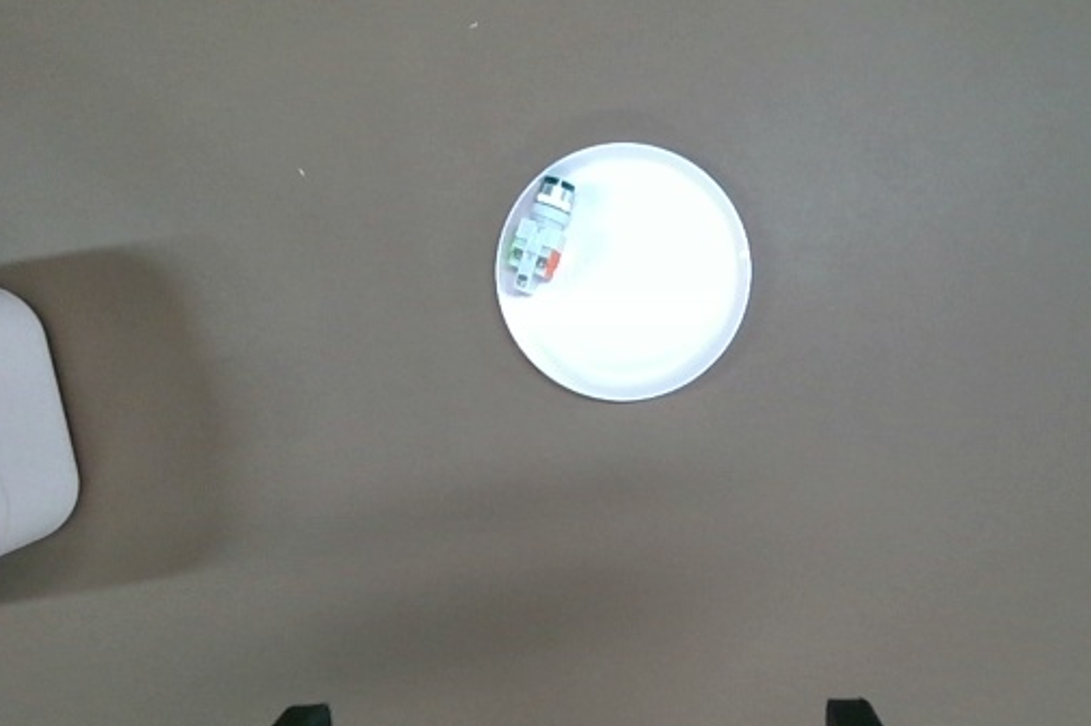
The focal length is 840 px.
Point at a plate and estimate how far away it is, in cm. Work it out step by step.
Position in the image: (638, 312)
Endpoints: (623, 143), (623, 400)
Apparent size = 400 - 143 = 257 px
Actual size ≈ 18.7 cm
Depth = focal length * actual size / apparent size = 840 * 18.7 / 257 = 61.1 cm
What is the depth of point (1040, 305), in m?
0.61
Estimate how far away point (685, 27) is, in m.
0.60
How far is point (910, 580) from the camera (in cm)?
63.8
